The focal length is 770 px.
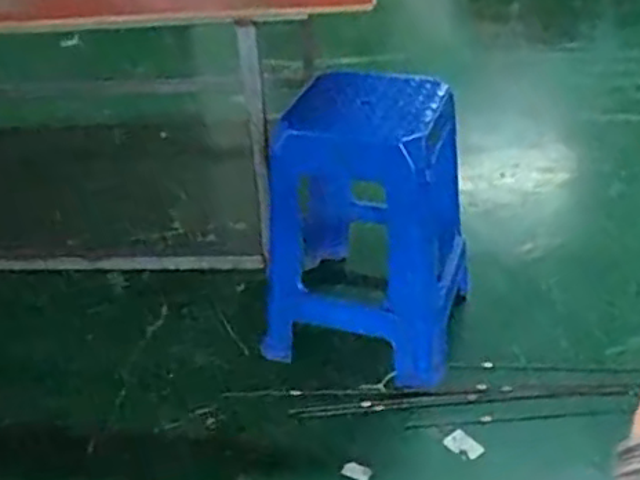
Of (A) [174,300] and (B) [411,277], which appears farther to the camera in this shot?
(A) [174,300]

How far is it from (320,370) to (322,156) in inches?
17.25

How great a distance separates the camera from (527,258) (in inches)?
77.10

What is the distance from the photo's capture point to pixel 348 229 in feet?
5.916

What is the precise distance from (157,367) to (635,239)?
1.249m

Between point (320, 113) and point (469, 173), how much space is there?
2.683 ft

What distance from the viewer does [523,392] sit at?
61.95 inches

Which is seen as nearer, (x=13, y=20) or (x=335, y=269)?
(x=13, y=20)

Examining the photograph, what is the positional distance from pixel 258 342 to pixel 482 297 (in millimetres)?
528

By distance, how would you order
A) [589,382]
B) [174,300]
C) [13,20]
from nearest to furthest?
[13,20], [589,382], [174,300]

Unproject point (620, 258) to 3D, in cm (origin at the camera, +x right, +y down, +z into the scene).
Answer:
(74.8, 4.6, 195.9)

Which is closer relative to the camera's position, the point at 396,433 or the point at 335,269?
the point at 396,433

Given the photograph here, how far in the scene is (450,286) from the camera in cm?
166.0

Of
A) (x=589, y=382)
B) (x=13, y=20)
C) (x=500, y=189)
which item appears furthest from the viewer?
(x=500, y=189)

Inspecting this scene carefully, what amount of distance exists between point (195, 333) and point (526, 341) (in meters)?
0.733

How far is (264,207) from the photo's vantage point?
1614mm

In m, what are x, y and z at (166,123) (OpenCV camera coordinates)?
(-0.497, -0.377, 2.457)

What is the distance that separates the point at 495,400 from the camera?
5.108ft

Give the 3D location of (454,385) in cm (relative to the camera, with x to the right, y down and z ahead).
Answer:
(27.6, 29.9, 159.5)

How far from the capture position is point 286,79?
2473mm

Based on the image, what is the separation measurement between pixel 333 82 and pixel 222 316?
1.904ft

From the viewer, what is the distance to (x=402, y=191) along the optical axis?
58.50 inches

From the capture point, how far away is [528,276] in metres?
1.891
